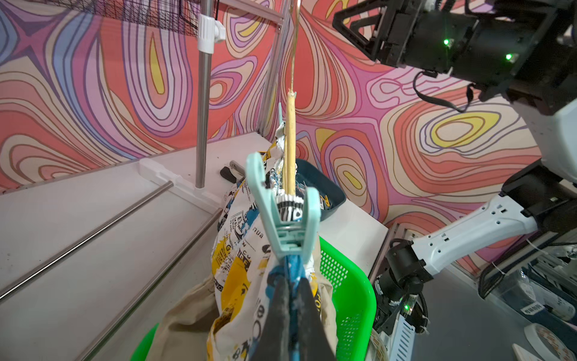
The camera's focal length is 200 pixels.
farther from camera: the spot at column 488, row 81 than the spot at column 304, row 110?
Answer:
Nope
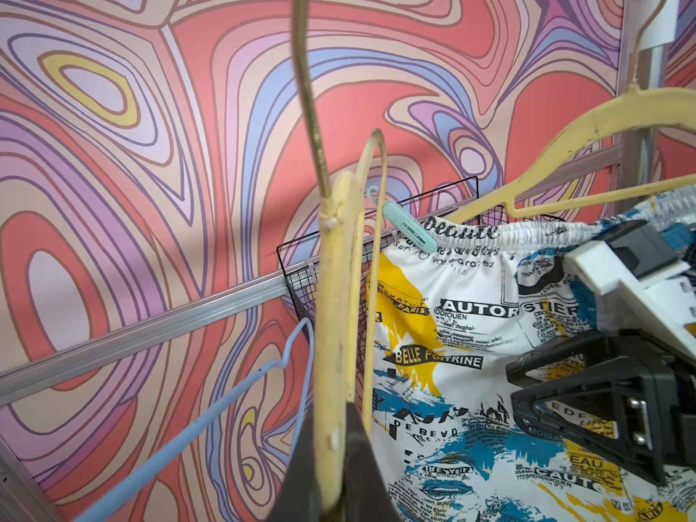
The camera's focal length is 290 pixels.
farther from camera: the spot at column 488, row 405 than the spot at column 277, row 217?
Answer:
Nope
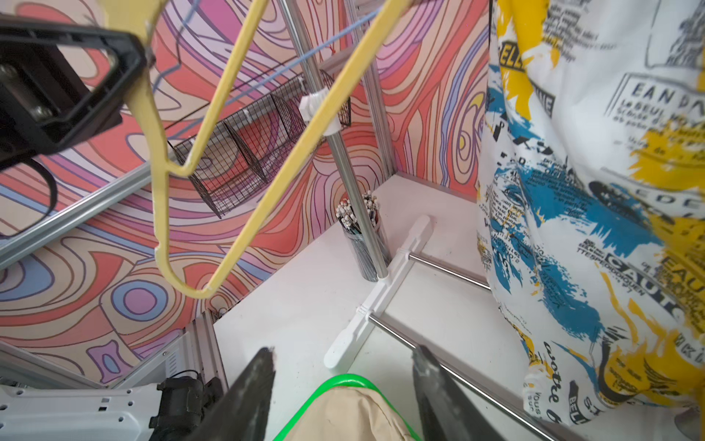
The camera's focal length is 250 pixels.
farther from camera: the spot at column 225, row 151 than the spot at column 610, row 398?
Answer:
Yep
